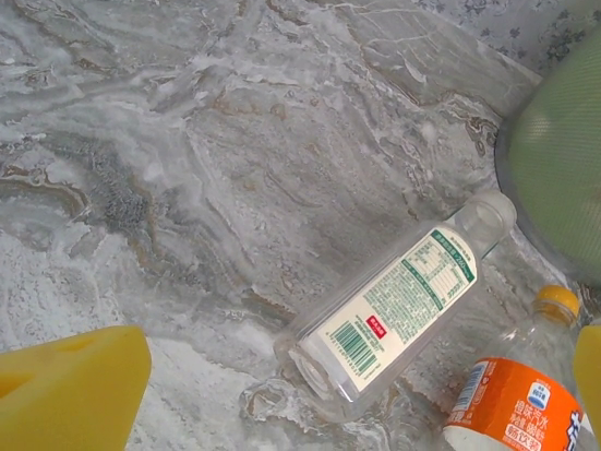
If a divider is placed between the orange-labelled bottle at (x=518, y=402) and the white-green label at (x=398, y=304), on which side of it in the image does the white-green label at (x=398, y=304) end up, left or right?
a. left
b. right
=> a.
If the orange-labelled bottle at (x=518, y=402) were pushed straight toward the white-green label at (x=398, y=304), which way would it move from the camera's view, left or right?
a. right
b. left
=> b.
